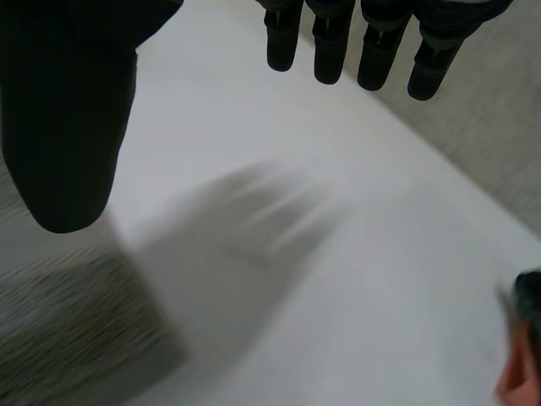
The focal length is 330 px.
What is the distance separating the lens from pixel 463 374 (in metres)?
0.237

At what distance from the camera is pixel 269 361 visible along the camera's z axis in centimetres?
17.3

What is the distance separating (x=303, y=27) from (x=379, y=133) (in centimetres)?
30.8

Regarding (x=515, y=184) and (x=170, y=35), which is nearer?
(x=170, y=35)

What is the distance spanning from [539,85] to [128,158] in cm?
58.1

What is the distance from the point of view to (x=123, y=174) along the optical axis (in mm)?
209

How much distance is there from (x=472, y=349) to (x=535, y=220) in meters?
0.412

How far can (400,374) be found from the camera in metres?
0.209

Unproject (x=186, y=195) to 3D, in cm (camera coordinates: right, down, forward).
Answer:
(-5.4, -0.3, 22.2)

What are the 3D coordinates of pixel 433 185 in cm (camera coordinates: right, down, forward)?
(23.0, -2.0, 46.0)

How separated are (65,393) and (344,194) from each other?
10.22 inches

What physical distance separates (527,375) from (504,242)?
26.7 cm

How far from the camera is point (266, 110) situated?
1.183 ft

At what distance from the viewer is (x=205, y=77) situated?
1.125 ft

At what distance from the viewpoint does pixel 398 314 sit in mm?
245

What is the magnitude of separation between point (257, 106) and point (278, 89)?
0.251ft

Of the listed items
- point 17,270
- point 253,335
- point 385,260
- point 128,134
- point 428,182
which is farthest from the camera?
point 428,182

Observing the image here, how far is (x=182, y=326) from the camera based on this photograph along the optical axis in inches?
6.42

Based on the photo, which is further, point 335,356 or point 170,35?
point 170,35

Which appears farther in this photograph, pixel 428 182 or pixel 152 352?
pixel 428 182

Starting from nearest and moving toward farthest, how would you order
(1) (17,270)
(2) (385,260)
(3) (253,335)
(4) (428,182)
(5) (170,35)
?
(1) (17,270)
(3) (253,335)
(2) (385,260)
(5) (170,35)
(4) (428,182)

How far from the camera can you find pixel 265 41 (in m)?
0.525

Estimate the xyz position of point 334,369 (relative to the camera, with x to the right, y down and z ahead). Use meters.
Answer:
(0.038, 0.096, 0.189)
